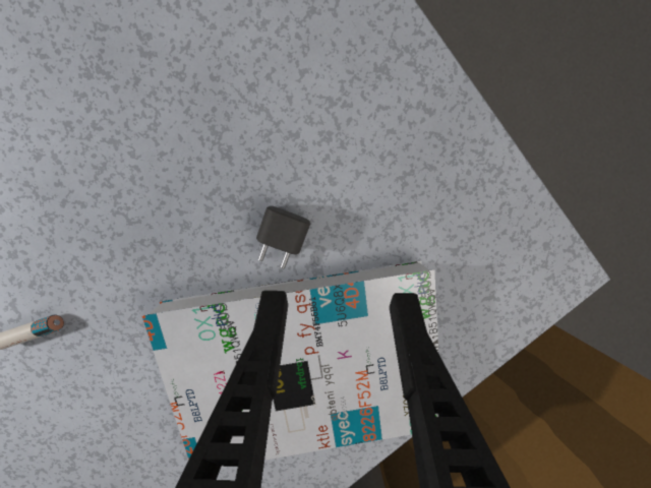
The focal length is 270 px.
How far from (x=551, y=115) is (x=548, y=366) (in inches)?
29.70

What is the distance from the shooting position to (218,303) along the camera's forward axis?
214 millimetres

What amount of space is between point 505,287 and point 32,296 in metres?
0.422

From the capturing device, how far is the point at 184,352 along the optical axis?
221 millimetres

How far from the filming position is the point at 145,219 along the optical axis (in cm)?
22.1

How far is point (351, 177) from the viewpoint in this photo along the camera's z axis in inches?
8.84

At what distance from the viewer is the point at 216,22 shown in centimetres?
19.4

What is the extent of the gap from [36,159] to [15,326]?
0.486 ft

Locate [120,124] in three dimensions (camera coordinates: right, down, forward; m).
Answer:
(-0.156, -0.091, 0.205)

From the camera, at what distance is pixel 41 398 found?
25.1 cm

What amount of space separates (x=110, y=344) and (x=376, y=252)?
0.255 meters

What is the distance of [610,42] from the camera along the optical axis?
2.570 feet

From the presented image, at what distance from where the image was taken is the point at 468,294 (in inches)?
10.05

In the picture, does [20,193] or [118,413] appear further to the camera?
[118,413]

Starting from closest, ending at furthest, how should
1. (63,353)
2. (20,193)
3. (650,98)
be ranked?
1. (20,193)
2. (63,353)
3. (650,98)

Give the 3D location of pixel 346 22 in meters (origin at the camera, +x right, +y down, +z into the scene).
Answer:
(0.015, -0.164, 0.199)

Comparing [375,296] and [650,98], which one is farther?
[650,98]

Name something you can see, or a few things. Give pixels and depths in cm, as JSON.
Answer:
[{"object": "plug", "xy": [282, 232], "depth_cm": 20.5}, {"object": "battery", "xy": [31, 330], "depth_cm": 22.2}, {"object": "book", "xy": [318, 360], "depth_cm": 23.0}]
